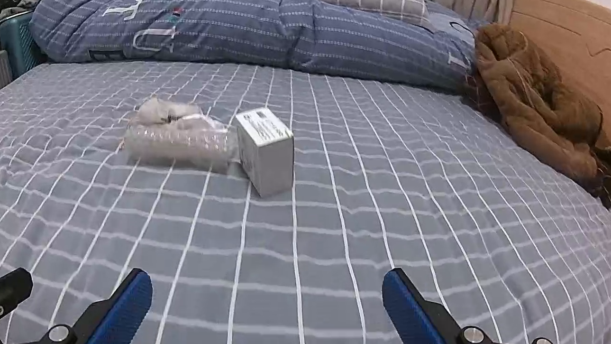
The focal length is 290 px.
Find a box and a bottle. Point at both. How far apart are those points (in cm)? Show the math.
Box: pixel (266, 151), depth ≈ 28.6 cm
Bottle: pixel (177, 143), depth ≈ 33.5 cm
Difference in the image plane ≈ 10.8 cm
Depth difference = 33.5 - 28.6 = 4.9 cm
Straight-line distance = √(difference in the image plane² + depth difference²) = √(10.8² + 4.9²) = 11.9 cm
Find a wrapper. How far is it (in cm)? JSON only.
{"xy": [163, 112], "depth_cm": 34.6}
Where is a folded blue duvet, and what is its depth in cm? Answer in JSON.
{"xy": [239, 26], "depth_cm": 71.2}
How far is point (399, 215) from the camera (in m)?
0.315
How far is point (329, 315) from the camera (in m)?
0.206
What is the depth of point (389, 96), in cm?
70.2
